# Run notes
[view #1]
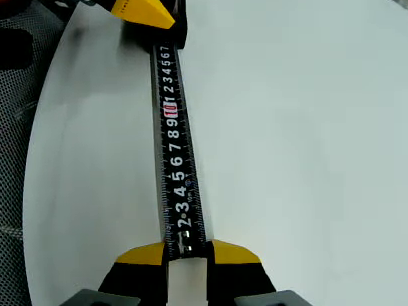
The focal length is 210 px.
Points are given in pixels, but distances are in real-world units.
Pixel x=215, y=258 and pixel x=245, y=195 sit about 6.2 cm from each other.
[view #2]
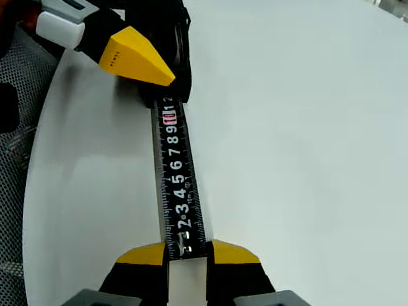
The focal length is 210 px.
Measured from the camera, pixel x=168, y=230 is 11.5 cm away.
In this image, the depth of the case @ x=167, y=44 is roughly 14.2 cm.
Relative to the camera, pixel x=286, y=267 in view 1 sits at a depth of 12.8 cm.
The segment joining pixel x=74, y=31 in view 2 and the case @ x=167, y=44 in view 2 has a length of 7.0 cm.
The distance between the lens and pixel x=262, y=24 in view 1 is 20.2 cm.
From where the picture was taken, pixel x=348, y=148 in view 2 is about 16.5 cm away.
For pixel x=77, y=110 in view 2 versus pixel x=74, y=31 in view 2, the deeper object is pixel x=77, y=110 in view 2.
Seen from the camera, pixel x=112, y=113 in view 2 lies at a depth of 17.3 cm.
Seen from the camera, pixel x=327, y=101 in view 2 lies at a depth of 18.6 cm.
